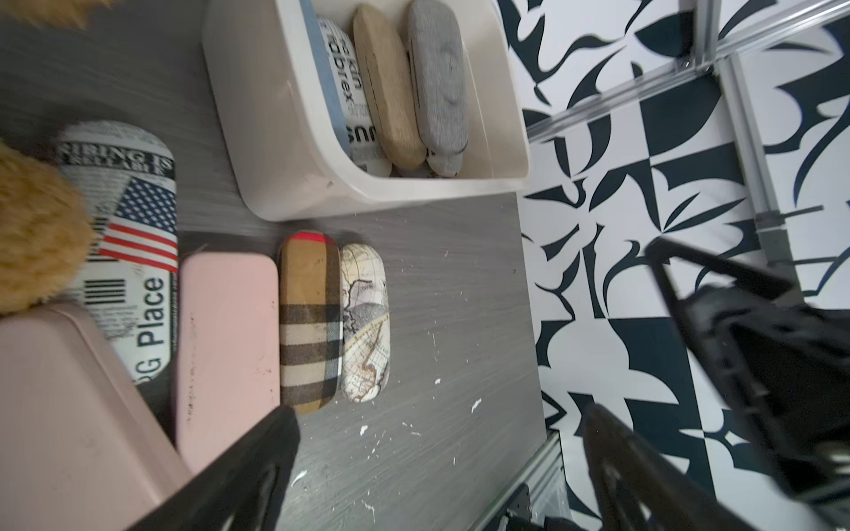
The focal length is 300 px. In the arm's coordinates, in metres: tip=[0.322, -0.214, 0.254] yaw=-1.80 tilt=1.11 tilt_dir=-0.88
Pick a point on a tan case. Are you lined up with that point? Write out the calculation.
Tan case: at (389, 91)
Where the gripper would land, going straight down: (220, 389)
Gap right in the image ≈ 0.062 m
Gap up in the image ≈ 0.245 m
Image right, in the arm's axes = (cos(yaw), sin(yaw)) = (cos(-1.80), sin(-1.80)) = (-0.227, -0.974)
Image up, in the arm's axes = (-sin(yaw), cos(yaw)) = (0.974, -0.227)
Move = gap right × image right + gap up × image up = 0.062 × (-0.227, -0.974) + 0.245 × (0.974, -0.227) = (0.225, -0.116) m
Target = tip + move = (0.322, -0.214) + (0.225, -0.116) = (0.547, -0.330) m
Distance to move = √(0.225² + (-0.116)²) = 0.253 m
Lined up (within 0.02 m)? 0.253 ≥ 0.02, so no
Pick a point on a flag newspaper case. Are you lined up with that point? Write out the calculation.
Flag newspaper case: at (133, 239)
Where the gripper would land, going straight down: (220, 389)
Gap right in the image ≈ -0.068 m
Gap up in the image ≈ 0.088 m
Image right, in the arm's axes = (cos(yaw), sin(yaw)) = (cos(-1.80), sin(-1.80)) = (-0.227, -0.974)
Image up, in the arm's axes = (-sin(yaw), cos(yaw)) = (0.974, -0.227)
Move = gap right × image right + gap up × image up = -0.068 × (-0.227, -0.974) + 0.088 × (0.974, -0.227) = (0.101, 0.046) m
Target = tip + move = (0.322, -0.214) + (0.101, 0.046) = (0.423, -0.168) m
Distance to move = √(0.101² + 0.046²) = 0.111 m
Lined up (within 0.02 m)? 0.111 ≥ 0.02, so no
